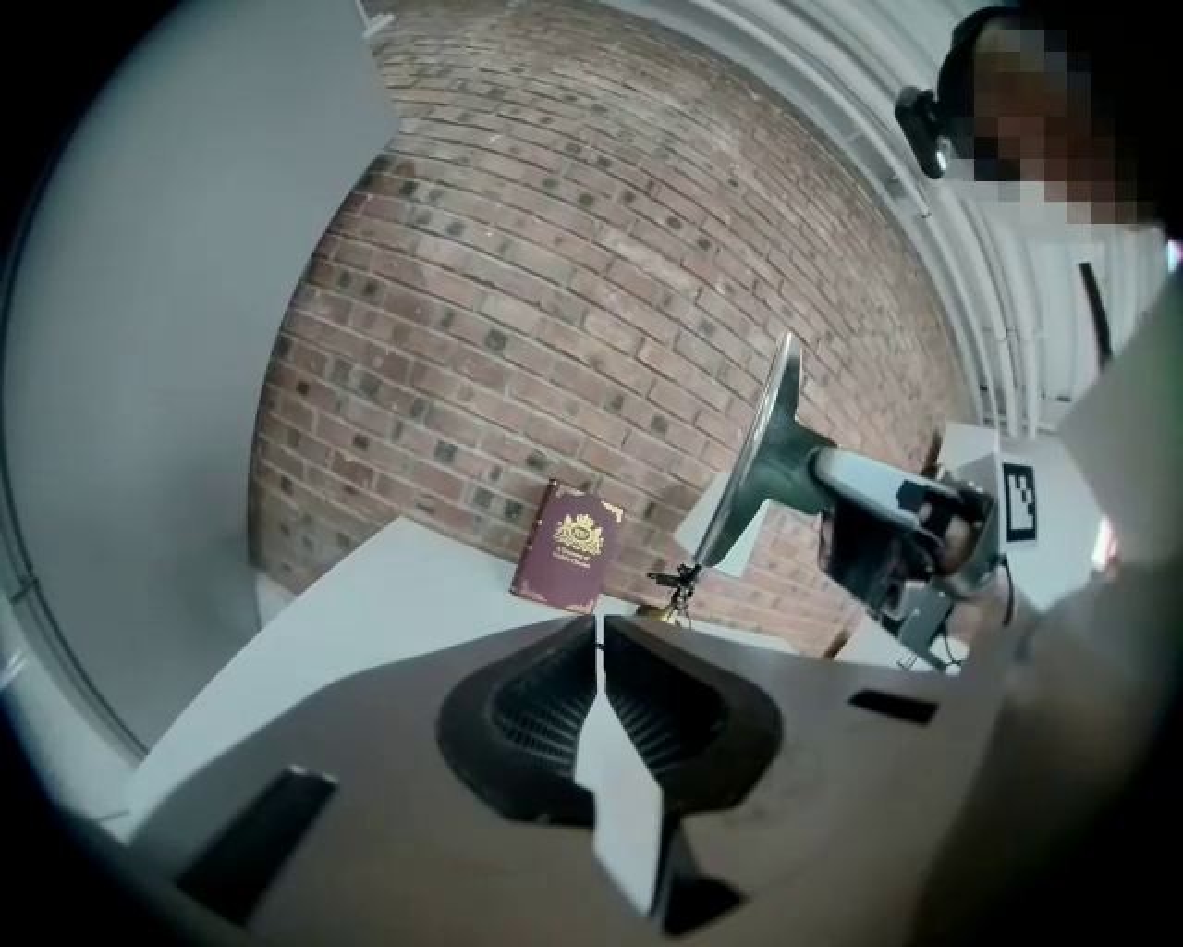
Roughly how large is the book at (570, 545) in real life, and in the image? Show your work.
Actual size ~ 21.7 cm
Edge pixels: (549, 603), (589, 494)
Size in the image = sqrt((589 - 549)**2 + (603 - 494)**2) = 116 px
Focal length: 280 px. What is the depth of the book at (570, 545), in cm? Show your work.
Depth = focal length * actual size / size in the image = 280 * 21.7 / 116 = 52.4 cm
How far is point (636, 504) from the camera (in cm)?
60.3
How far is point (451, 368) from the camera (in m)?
0.475
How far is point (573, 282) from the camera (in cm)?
47.3
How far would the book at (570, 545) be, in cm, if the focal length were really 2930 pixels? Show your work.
Depth = focal length * actual size / size in the image = 2930 * 21.7 / 116 = 548.1 cm
